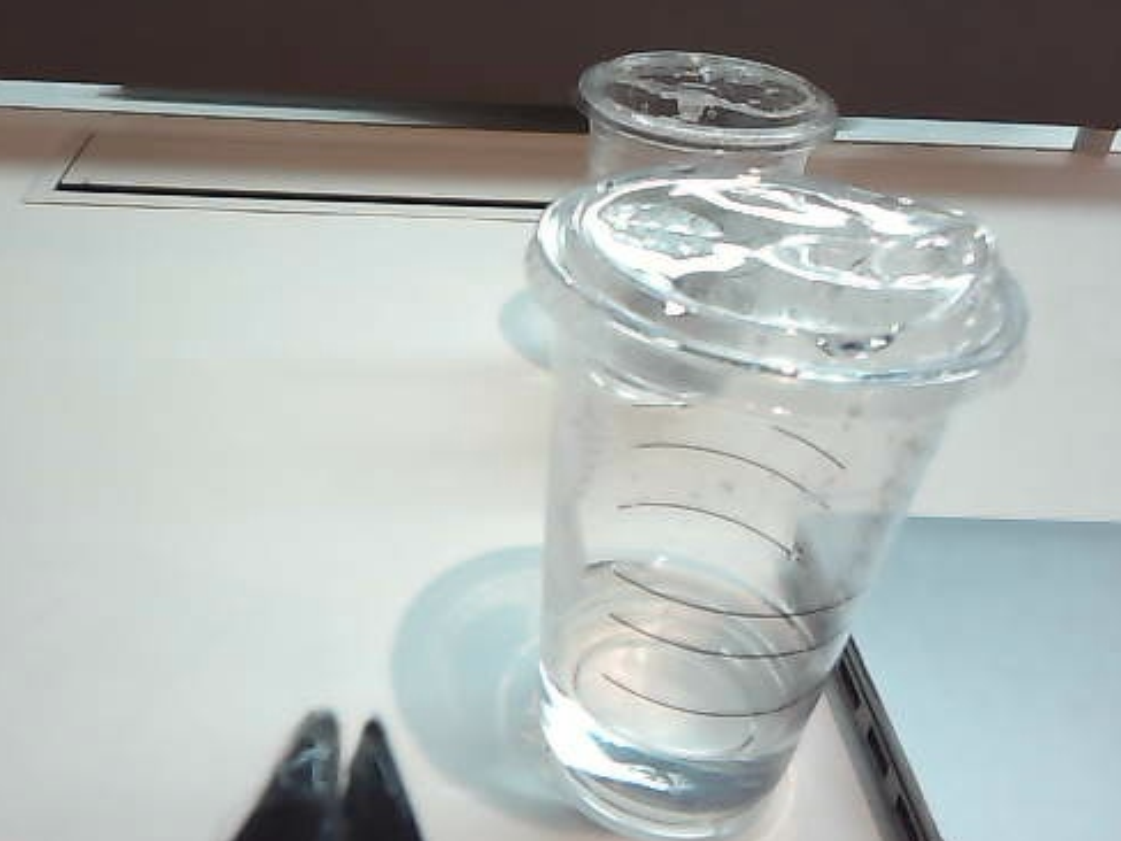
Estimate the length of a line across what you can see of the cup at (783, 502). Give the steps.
True span ≈ 13.6 cm
Endpoints: (774, 176), (791, 755)
Span in pixels = sqrt((791 - 774)^2 + (755 - 176)^2) = 579 px
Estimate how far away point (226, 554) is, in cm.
33.8
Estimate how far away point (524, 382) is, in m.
0.442
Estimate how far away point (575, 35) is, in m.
0.679
